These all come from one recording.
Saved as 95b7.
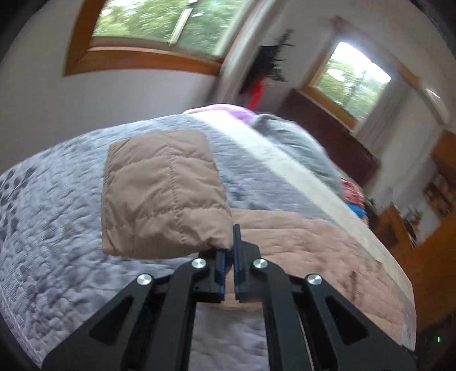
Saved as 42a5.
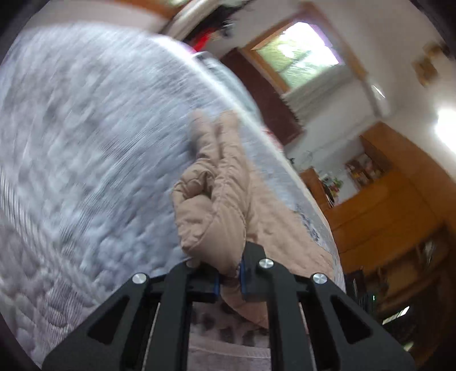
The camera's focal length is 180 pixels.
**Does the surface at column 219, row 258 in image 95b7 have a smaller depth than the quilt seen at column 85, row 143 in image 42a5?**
Yes.

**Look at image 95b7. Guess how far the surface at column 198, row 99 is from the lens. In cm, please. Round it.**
148 centimetres.

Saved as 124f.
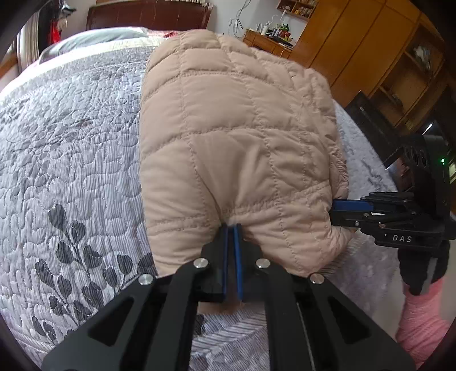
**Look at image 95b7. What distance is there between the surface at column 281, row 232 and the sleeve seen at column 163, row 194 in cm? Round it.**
25 centimetres.

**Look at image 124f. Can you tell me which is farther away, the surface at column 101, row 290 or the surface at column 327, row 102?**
The surface at column 327, row 102.

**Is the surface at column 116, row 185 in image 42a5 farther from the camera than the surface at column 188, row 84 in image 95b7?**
No.

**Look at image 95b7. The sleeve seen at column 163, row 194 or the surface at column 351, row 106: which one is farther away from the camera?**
The surface at column 351, row 106.

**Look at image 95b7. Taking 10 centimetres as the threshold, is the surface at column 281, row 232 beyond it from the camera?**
Yes.

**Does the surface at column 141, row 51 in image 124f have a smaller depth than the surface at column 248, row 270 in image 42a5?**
No.

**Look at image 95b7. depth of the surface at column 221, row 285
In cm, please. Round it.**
7 centimetres.

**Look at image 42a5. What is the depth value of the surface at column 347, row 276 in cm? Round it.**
97 centimetres.

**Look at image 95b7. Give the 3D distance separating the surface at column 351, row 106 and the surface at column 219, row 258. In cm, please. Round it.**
284 centimetres.

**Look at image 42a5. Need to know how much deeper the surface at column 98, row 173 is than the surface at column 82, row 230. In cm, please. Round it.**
3 centimetres.

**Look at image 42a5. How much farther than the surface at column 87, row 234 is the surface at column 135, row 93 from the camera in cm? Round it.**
12 centimetres.

